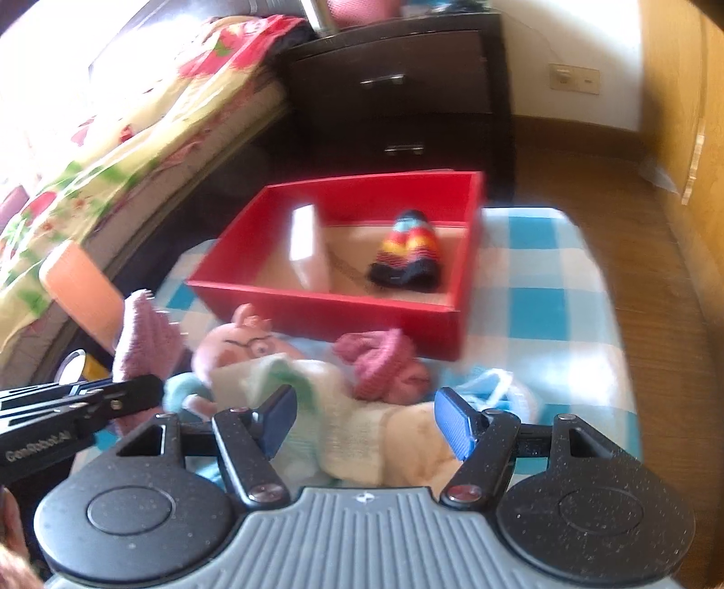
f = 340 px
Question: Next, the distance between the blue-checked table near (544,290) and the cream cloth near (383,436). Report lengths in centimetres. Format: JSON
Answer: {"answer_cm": 20.5}

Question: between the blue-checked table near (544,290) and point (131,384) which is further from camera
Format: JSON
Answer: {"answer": "blue-checked table near (544,290)"}

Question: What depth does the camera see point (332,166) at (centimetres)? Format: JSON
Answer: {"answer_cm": 87.8}

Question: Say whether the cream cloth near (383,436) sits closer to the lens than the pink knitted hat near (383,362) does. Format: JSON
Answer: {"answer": true}

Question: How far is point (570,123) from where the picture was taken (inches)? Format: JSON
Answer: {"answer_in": 32.1}

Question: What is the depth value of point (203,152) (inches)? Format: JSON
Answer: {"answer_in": 21.9}

